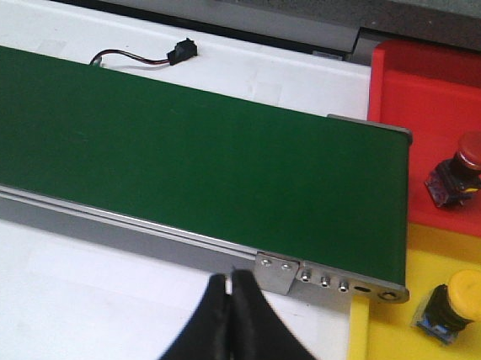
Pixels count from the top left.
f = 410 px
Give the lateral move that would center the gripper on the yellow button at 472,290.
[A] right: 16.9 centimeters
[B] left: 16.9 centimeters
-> A
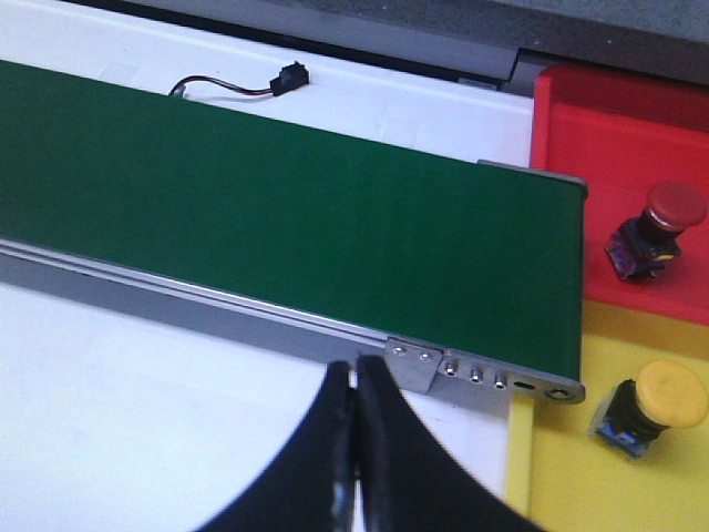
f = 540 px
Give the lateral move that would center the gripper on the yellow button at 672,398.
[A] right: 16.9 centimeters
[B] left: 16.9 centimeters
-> A
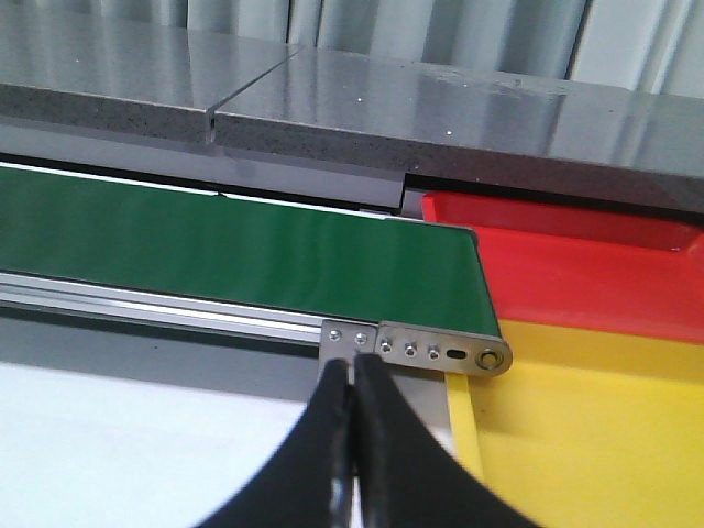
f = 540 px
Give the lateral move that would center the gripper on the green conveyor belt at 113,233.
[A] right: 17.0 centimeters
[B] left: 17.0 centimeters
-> B
